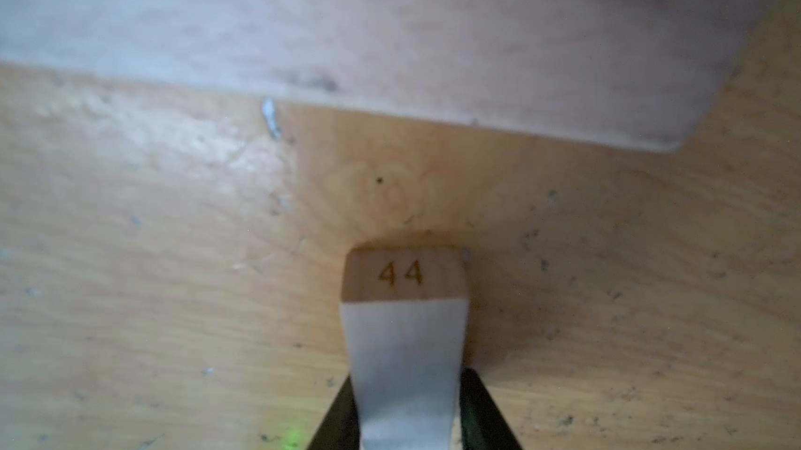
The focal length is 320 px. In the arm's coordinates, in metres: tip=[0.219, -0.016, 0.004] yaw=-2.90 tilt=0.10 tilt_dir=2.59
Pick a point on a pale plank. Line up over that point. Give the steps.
Pale plank: at (406, 273)
Going straight down, the gripper lands at: (403, 389)
Error right in the picture ≈ 0.000 m
Error up in the picture ≈ 0.049 m
Picture right, in the arm's axes = (cos(yaw), sin(yaw)) = (cos(-2.90), sin(-2.90)) = (-0.971, -0.239)
Picture up, in the arm's axes = (-sin(yaw), cos(yaw)) = (0.239, -0.971)
Move = error right × picture right + error up × picture up = 0.000 × (-0.971, -0.239) + 0.049 × (0.239, -0.971) = (0.012, -0.048) m
New position = tip + move = (0.219, -0.016) + (0.012, -0.048) = (0.231, -0.064) m
Distance to move = √(0.012² + (-0.048)²) = 0.049 m
Lined up before the move (within 0.02 m)? 0.049 ≥ 0.02, so no
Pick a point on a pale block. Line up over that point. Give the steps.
Pale block: at (404, 349)
Going straight down, the gripper lands at: (403, 389)
Error right in the picture ≈ -0.001 m
Error up in the picture ≈ 0.035 m
Picture right, in the arm's axes = (cos(yaw), sin(yaw)) = (cos(-2.90), sin(-2.90)) = (-0.971, -0.239)
Picture up, in the arm's axes = (-sin(yaw), cos(yaw)) = (0.239, -0.971)
Move = error right × picture right + error up × picture up = -0.001 × (-0.971, -0.239) + 0.035 × (0.239, -0.971) = (0.009, -0.034) m
New position = tip + move = (0.219, -0.016) + (0.009, -0.034) = (0.228, -0.050) m
Distance to move = √(0.009² + (-0.034)²) = 0.035 m
Lined up before the move (within 0.02 m)? 0.035 ≥ 0.02, so no
